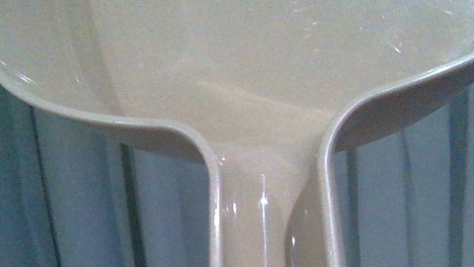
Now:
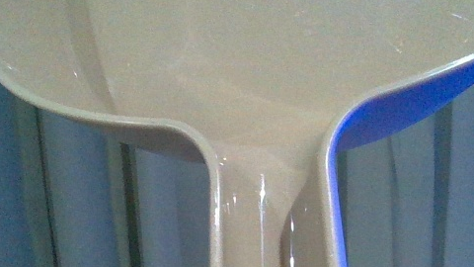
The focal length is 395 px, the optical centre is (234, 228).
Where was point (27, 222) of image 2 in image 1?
[27, 223]
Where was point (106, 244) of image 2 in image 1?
[108, 243]
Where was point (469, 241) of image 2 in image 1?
out of view
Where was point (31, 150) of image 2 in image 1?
[28, 148]
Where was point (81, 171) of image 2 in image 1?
[80, 168]
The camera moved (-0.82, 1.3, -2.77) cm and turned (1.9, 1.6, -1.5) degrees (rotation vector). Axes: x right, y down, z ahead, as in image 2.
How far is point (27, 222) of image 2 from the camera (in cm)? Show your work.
Match in image 1: (27, 223)
Lens distortion: small
With the camera's turn undone = (27, 223) rotated by (-1.9, -1.6, 1.5) degrees = (13, 230)
Parallax in x = 13 - 27 = -14 px
Pixels from centre = 13 - 234 = -221 px
Depth = (focal length × move right - pixels from centre × move ahead) / parallax = (395 × (-0.82) - (-221) × (-2.77)) / (-14) = (-323.9 - 612.17) / (-14) = -936.07 / (-14) = 66.9 cm
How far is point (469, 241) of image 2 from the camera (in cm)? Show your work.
Match in image 1: out of view, so can't triangulate
Depth ≈ 72.0 cm
